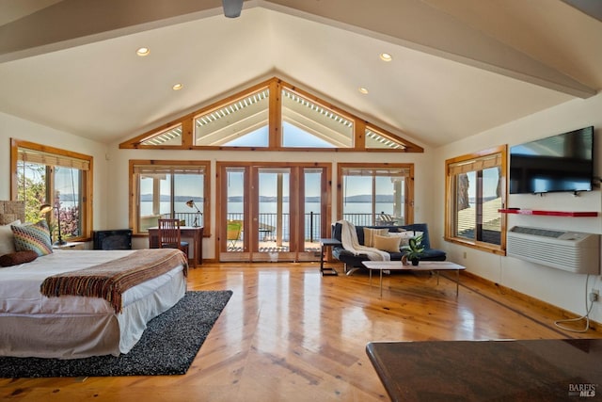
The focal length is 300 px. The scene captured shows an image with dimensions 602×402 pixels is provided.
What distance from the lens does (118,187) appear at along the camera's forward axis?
589cm

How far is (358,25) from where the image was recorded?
112 inches

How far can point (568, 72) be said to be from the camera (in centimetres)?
291

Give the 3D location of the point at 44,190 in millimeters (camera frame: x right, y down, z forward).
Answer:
(-3856, -156, 4543)

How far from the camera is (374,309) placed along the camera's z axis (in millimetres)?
3525

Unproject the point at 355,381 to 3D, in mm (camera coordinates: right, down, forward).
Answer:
(378, 1263, 2111)

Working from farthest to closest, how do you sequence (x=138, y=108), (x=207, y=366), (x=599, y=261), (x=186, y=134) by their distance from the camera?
1. (x=186, y=134)
2. (x=138, y=108)
3. (x=599, y=261)
4. (x=207, y=366)

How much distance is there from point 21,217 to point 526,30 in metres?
5.88

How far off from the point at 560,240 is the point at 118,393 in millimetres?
4150

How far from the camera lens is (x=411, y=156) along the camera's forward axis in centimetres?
616

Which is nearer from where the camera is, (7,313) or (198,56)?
(7,313)

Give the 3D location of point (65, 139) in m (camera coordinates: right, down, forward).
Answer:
(-3.76, -0.98, 4.82)

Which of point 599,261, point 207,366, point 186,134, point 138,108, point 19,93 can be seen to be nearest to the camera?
point 207,366

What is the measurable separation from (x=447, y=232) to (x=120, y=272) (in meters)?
5.31

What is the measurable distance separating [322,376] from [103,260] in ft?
8.07

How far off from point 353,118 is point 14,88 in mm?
5133

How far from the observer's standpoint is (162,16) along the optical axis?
2.68 m

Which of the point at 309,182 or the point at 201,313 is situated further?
the point at 309,182

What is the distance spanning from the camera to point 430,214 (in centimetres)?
616

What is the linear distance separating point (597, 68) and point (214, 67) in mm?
4545

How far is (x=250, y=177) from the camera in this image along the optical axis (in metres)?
6.03

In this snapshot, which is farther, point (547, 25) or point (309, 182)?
point (309, 182)

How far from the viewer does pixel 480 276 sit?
4762 mm
